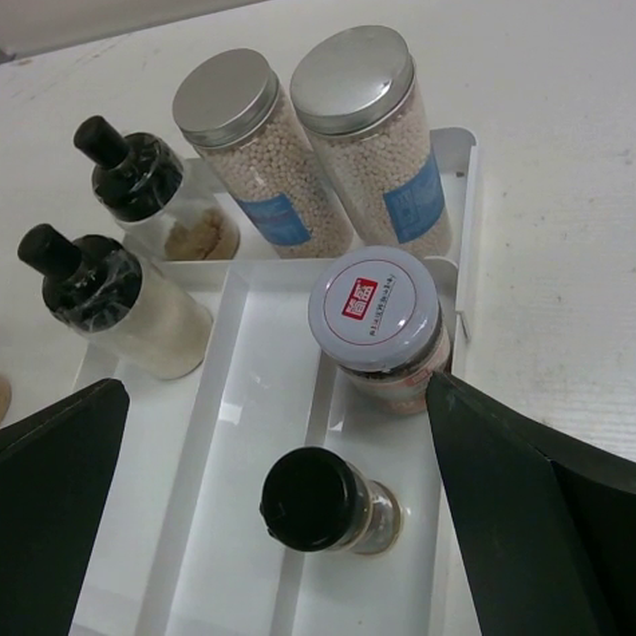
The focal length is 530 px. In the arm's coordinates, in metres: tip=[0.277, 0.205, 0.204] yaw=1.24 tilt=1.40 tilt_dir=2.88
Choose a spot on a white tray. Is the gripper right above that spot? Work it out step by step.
White tray: pixel (188, 563)
Spot straight below the gripper: (407, 500)
Error right in the image: about -0.141 m
Error up in the image: about -0.027 m
Image right, in the arm's axes = (cos(yaw), sin(yaw)) = (cos(1.24), sin(1.24)) = (0.325, 0.946)
Image up, in the arm's axes = (-sin(yaw), cos(yaw)) = (-0.946, 0.325)
Move = error right * image right + error up * image up = -0.141 * (0.325, 0.946) + (-0.027) * (-0.946, 0.325) = (-0.020, -0.142) m
Target = tip + move = (0.277, 0.205) + (-0.020, -0.142) = (0.257, 0.063) m
Distance to move = sqrt((-0.020)^2 + (-0.142)^2) = 0.143 m
Lined up (within 0.02 m)? 0.143 >= 0.02, so no
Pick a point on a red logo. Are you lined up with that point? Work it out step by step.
Red logo: pixel (363, 291)
Spot straight below the gripper: (407, 500)
Error right in the image: about 0.008 m, after correcting for the viewing angle (in raw pixels, the point is left of the landing spot)
Error up in the image: about 0.078 m
Image right, in the arm's axes = (cos(yaw), sin(yaw)) = (cos(1.24), sin(1.24)) = (0.325, 0.946)
Image up, in the arm's axes = (-sin(yaw), cos(yaw)) = (-0.946, 0.325)
Move = error right * image right + error up * image up = 0.008 * (0.325, 0.946) + 0.078 * (-0.946, 0.325) = (-0.071, 0.033) m
Target = tip + move = (0.277, 0.205) + (-0.071, 0.033) = (0.206, 0.238) m
Distance to move = sqrt((-0.071)^2 + 0.033^2) = 0.078 m
Lined up (within 0.02 m)? 0.078 >= 0.02, so no
